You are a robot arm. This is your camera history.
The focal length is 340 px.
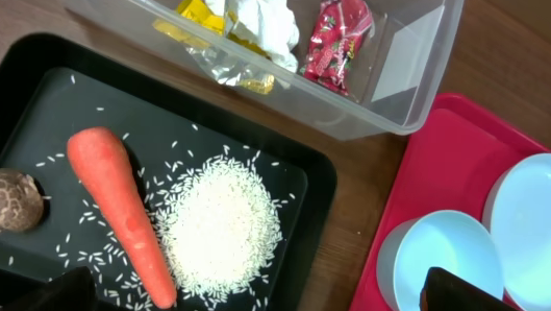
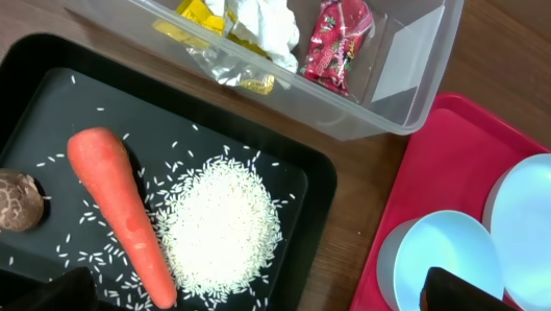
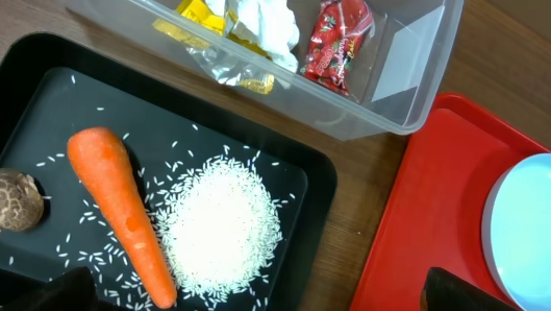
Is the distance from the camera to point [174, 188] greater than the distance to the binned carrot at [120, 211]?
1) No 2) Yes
2
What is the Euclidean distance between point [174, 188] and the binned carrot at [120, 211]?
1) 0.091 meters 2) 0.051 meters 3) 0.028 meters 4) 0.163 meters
2
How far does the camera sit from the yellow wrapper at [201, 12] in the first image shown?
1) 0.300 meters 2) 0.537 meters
1
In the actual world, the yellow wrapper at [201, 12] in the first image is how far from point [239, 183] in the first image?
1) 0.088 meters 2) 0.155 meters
2
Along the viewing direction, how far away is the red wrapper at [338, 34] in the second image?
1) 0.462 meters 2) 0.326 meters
2
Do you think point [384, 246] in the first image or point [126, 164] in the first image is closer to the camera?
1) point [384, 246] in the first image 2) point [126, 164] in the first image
2
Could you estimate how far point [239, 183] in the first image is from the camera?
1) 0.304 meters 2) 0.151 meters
1
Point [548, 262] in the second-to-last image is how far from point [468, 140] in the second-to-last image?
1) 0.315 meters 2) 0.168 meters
2
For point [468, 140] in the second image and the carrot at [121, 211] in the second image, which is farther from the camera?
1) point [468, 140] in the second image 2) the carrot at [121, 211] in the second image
1
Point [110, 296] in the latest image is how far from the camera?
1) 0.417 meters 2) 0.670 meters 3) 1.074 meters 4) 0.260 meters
4
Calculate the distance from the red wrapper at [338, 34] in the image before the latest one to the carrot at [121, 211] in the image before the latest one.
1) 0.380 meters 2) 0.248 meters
2
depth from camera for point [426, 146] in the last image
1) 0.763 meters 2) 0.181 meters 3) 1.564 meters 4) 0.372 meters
4
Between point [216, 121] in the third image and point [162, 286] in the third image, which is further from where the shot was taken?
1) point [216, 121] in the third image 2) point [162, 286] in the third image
1
